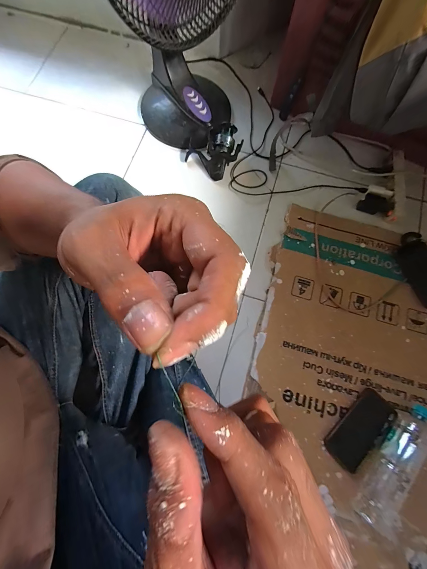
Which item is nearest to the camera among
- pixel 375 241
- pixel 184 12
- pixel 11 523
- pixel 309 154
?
pixel 11 523

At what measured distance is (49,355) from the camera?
33.8cm

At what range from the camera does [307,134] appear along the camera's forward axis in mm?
678

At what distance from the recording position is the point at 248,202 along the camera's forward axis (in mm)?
622

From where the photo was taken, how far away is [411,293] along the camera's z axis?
56.7 cm

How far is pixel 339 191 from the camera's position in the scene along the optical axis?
63.1 centimetres

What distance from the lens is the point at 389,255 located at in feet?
1.929

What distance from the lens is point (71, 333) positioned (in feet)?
1.225

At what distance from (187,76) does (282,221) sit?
17.65 inches

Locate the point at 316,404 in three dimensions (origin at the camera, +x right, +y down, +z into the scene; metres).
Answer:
(0.223, 0.260, 0.504)

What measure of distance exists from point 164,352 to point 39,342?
1.178 feet

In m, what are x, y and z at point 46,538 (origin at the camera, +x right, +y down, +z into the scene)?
(-0.173, 0.263, 0.241)

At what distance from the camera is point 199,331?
8.1 centimetres

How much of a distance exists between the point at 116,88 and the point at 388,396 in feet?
3.715

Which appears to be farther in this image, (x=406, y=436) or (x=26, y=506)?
(x=406, y=436)

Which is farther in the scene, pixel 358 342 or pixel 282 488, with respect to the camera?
pixel 358 342

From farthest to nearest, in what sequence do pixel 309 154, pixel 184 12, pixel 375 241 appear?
pixel 309 154, pixel 375 241, pixel 184 12

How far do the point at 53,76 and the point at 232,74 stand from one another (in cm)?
57.4

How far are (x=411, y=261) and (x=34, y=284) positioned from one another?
0.801 meters

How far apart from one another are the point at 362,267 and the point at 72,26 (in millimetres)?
1184

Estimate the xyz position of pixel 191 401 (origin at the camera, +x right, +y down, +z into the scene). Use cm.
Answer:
(-0.8, 4.5, 9.0)

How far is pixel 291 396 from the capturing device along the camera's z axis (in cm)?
50.6

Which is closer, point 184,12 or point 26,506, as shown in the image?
point 26,506
